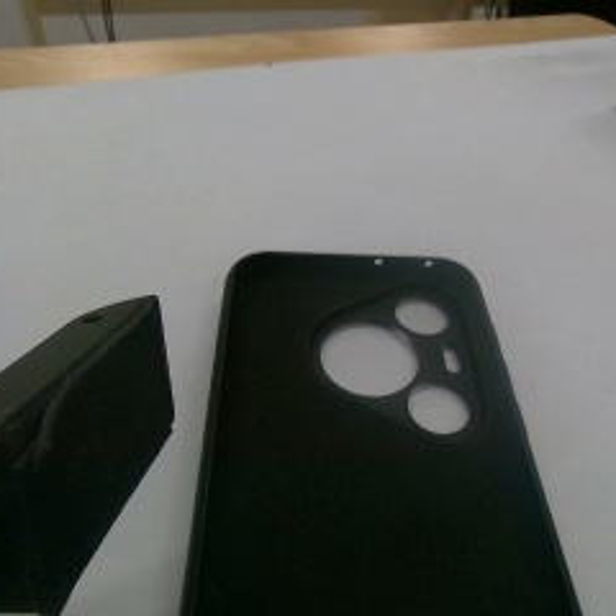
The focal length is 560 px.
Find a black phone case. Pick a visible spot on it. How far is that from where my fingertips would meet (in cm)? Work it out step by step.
Where the fingertips would meet: pixel (434, 318), depth ≈ 11.2 cm
Black phone case: pixel (368, 517), depth ≈ 13.0 cm
Forward = object depth - fingertip depth = 13.0 - 11.2 = 1.8 cm
Right of the fingertips ≈ -1.4 cm
Down from the fingertips ≈ 4.7 cm
Distance = sqrt(forward^2 + right^2 + down^2) = sqrt(1.8^2 + (-1.4)^2 + 4.7^2) = 5.2 cm
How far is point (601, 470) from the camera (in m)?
0.15
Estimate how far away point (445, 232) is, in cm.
21.9
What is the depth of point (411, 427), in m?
0.15
